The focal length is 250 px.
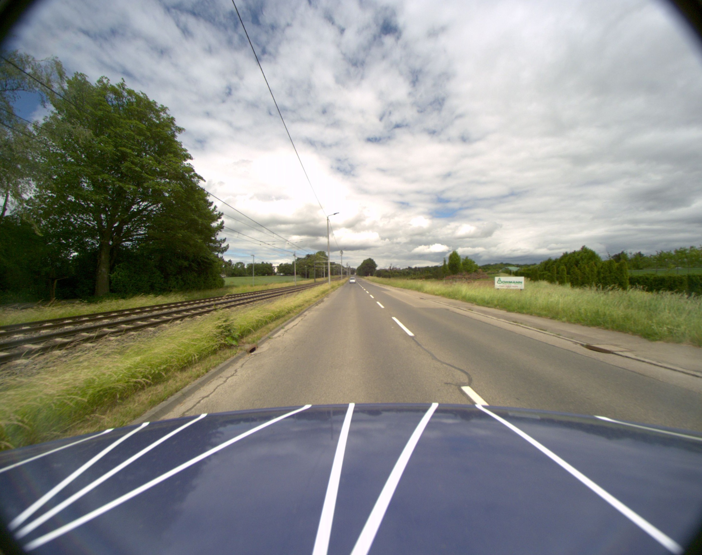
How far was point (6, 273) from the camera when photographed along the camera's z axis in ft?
51.9

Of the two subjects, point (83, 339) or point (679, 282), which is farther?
point (679, 282)

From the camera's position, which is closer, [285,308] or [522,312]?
[285,308]

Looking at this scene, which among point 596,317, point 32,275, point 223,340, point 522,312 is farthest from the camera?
point 32,275

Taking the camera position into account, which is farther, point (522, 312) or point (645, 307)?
point (522, 312)

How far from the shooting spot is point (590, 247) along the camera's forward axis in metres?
43.0

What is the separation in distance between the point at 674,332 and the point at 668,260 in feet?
96.3

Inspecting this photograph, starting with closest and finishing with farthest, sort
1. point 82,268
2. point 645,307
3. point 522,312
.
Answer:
point 645,307, point 522,312, point 82,268

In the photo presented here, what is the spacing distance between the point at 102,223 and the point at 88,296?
617 cm

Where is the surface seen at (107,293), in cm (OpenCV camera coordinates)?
(-2057, 110, 2071)

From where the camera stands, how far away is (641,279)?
62.8 ft

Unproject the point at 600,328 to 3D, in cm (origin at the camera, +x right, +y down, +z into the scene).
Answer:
(697, 135, 693)

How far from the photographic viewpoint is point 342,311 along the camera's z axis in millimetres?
12362

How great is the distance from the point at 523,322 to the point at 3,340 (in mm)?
16528

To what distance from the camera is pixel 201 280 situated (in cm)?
3242

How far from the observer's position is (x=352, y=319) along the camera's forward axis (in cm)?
974

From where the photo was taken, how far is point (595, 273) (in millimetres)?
18907

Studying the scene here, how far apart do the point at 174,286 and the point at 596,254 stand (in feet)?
200

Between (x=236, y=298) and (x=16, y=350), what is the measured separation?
1561cm

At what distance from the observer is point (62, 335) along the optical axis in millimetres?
8142

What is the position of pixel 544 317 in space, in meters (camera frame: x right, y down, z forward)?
(6.91, 1.34, 8.85)

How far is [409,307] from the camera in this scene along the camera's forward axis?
519 inches

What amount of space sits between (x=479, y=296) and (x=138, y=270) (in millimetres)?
28781
